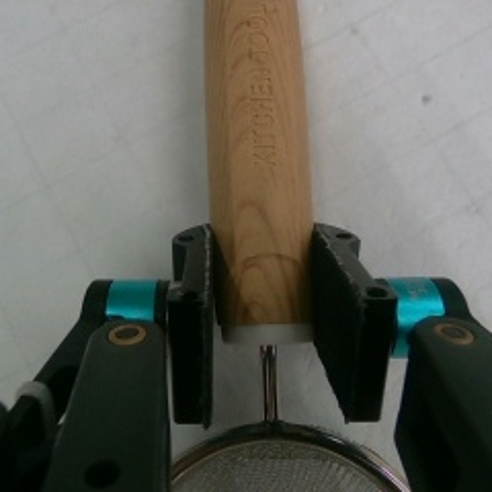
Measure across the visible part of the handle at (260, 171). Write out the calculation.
Physical span ≈ 2.0 cm
Endpoints: (210, 173), (309, 170)
Span in the image = sqrt((309 - 210)^2 + (173 - 170)^2) = 99 px
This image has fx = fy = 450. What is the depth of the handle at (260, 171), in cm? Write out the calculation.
Distance = focal length * physical span / span in the image = 450 * 2.0 / 99 = 9.1 cm
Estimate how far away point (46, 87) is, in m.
0.12
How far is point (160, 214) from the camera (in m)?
0.12
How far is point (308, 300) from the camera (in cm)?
8.3
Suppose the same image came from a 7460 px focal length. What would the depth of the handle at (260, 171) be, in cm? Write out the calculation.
Distance = focal length * physical span / span in the image = 7460 * 2.0 / 99 = 150.7 cm
